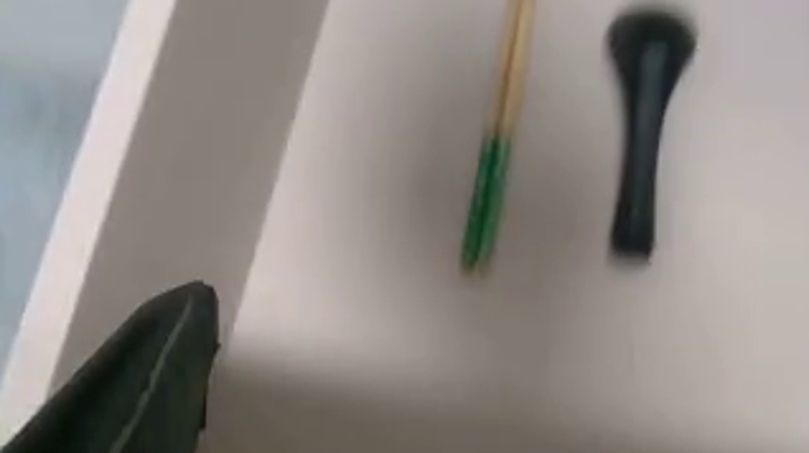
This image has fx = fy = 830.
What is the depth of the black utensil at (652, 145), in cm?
45.6
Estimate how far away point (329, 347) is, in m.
0.427
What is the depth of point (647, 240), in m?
0.422
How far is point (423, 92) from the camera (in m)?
0.458
